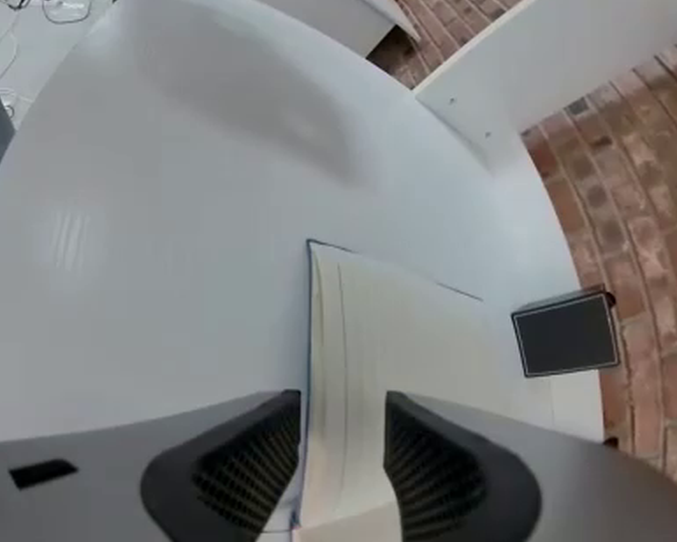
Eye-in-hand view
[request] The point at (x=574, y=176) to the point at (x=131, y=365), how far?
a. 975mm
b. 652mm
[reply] b
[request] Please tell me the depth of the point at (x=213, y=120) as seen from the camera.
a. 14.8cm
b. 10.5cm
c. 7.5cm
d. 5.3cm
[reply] a
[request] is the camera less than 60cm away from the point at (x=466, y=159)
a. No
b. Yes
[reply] b
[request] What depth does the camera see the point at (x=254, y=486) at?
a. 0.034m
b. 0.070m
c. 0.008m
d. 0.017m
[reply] b
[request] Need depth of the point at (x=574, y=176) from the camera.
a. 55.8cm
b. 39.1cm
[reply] b
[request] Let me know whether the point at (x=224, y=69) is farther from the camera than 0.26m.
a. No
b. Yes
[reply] a
